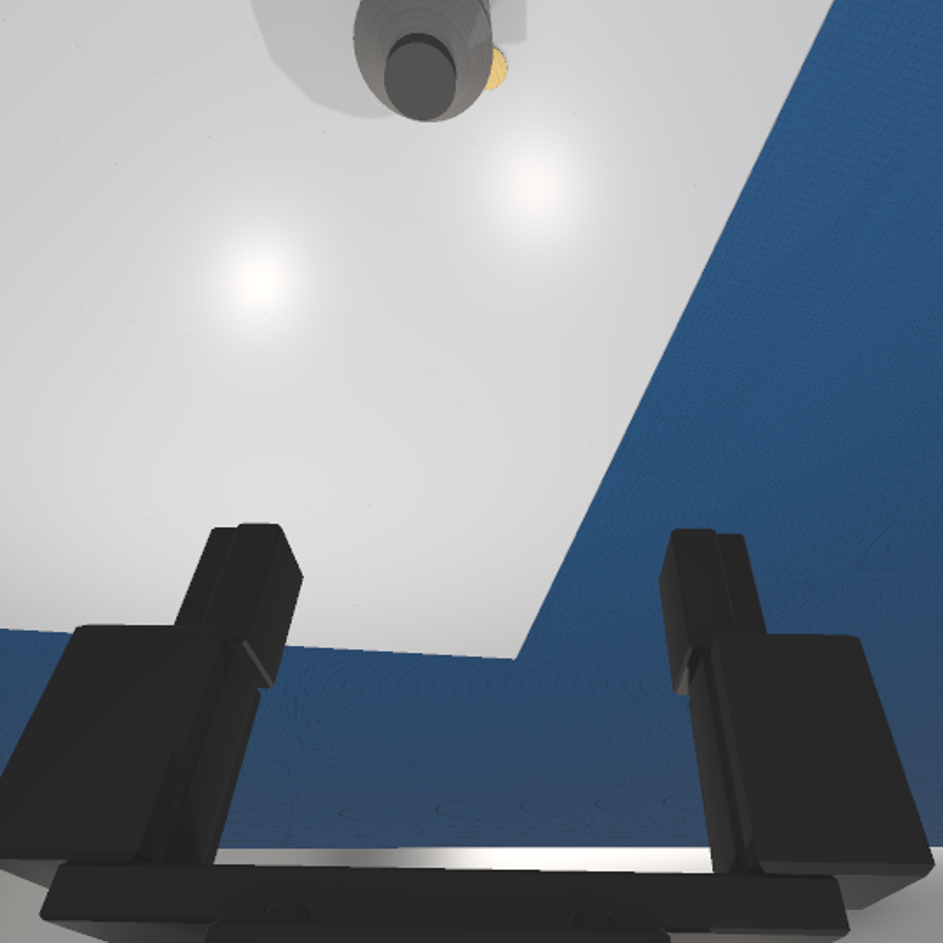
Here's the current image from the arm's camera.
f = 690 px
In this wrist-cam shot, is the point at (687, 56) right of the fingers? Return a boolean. true
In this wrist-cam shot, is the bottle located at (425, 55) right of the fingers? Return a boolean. false
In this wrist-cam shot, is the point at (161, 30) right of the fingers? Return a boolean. false
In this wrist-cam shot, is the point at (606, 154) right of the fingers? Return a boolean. true
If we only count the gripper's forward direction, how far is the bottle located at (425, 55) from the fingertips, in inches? 9.5 in
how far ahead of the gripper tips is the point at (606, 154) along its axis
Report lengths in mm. 389 mm
